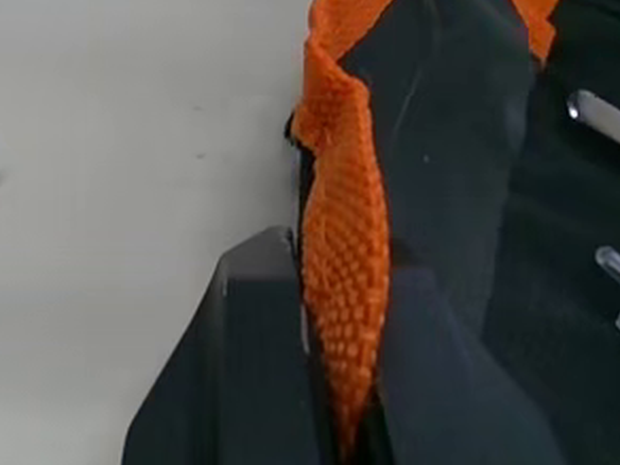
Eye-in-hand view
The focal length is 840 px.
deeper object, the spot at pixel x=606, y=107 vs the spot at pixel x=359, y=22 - the spot at pixel x=606, y=107
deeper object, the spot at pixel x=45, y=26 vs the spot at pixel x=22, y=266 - the spot at pixel x=45, y=26
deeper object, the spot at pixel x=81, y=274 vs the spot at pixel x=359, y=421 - the spot at pixel x=81, y=274
